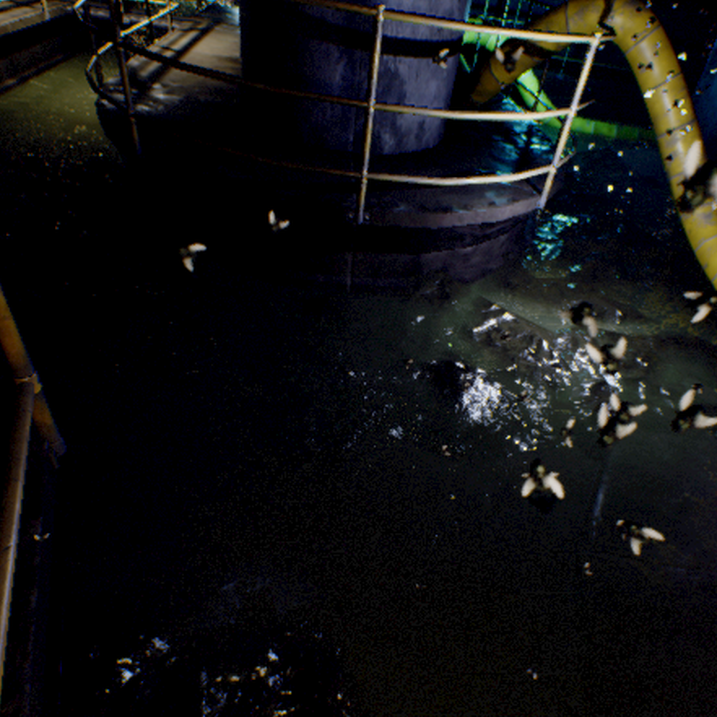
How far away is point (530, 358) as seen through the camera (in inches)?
155

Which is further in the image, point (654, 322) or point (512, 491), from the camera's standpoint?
point (654, 322)

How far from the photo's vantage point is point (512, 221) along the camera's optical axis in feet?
15.9

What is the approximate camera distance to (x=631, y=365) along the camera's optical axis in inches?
162

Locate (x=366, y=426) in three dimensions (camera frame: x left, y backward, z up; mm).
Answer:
(-71, -3541, -479)

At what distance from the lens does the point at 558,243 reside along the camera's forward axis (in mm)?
5736

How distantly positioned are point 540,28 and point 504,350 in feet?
13.4

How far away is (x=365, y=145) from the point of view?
3746mm

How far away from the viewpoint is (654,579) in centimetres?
264

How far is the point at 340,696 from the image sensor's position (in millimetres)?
2066

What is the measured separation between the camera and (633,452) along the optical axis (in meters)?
3.44

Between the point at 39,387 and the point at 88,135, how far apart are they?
6.95 m

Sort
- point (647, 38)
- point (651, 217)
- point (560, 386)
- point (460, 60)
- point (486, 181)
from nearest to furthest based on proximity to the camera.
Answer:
point (560, 386) < point (486, 181) < point (647, 38) < point (651, 217) < point (460, 60)

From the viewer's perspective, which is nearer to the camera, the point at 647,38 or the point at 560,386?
the point at 560,386

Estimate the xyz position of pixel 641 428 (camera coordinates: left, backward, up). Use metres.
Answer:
(-2.10, -3.66, -0.52)

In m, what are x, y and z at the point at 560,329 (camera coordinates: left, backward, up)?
(-1.81, -4.53, 0.25)

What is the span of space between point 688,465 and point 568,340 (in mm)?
1312

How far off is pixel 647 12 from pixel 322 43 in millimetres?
3381

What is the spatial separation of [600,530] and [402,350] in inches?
78.4

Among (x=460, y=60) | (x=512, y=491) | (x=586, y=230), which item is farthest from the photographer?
(x=460, y=60)

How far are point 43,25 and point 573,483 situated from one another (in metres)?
9.97

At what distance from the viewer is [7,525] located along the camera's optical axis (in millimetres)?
1386

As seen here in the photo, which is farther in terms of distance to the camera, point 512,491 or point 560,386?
point 560,386
